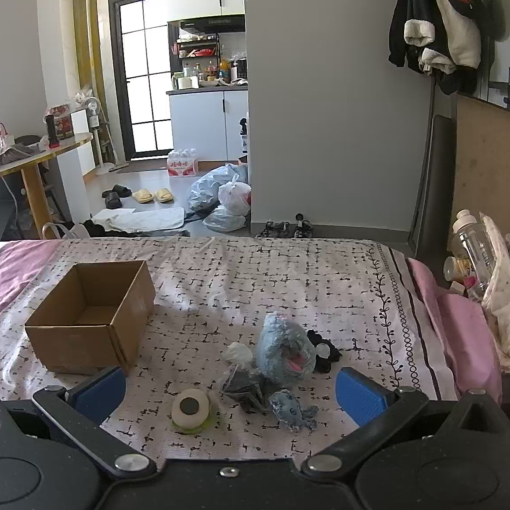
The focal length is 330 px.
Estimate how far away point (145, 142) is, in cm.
322.1
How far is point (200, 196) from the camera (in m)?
1.908
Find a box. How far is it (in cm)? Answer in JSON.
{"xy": [104, 306], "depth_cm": 62.8}
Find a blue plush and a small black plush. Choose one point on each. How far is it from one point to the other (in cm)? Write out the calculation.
Blue plush: pixel (284, 344), depth ≈ 43.2 cm
Small black plush: pixel (323, 365), depth ≈ 47.3 cm
Difference in the image plane ≈ 8.0 cm
Depth difference = 47.3 - 43.2 = 4.1 cm
Total distance = √(difference in the image plane² + depth difference²) = √(8.0² + 4.1²) = 9.0 cm
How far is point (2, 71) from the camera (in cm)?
130.2
